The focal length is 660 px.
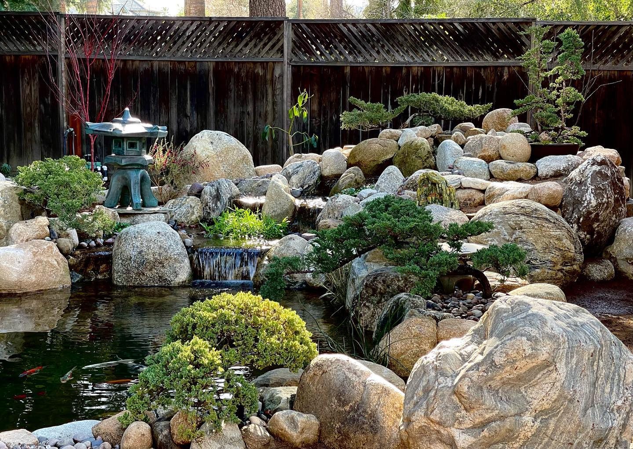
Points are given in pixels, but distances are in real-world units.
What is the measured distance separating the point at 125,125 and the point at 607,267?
5.94 m

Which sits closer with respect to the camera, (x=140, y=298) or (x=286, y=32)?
(x=140, y=298)

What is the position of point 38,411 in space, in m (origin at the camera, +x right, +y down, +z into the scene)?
(-1.69, 1.14, 4.00)

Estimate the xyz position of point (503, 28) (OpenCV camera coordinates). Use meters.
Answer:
(3.14, -3.28, 11.05)

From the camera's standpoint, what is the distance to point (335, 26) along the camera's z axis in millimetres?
11195

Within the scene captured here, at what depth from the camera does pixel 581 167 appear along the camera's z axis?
761 cm

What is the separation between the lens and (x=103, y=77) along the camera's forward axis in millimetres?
11445

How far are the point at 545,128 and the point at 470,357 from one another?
301 inches

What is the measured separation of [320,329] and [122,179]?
4193mm

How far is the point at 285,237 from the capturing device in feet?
25.2

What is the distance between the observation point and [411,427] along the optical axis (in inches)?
107

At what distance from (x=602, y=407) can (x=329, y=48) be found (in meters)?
9.60

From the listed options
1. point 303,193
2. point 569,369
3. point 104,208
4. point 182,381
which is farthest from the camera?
point 303,193

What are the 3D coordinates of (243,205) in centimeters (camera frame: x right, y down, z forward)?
(-105, -27, 950)

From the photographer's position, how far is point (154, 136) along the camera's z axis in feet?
27.0

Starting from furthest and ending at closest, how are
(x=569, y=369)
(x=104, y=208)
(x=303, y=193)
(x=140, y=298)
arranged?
(x=303, y=193) > (x=104, y=208) > (x=140, y=298) > (x=569, y=369)

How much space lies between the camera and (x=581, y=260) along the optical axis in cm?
681

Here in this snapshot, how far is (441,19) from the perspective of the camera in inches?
432

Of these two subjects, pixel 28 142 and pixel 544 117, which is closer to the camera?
pixel 544 117

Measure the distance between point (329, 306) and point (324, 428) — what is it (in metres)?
3.26

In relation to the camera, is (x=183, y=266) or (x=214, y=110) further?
(x=214, y=110)

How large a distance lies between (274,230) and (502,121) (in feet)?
14.3

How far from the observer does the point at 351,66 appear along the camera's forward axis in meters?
11.4
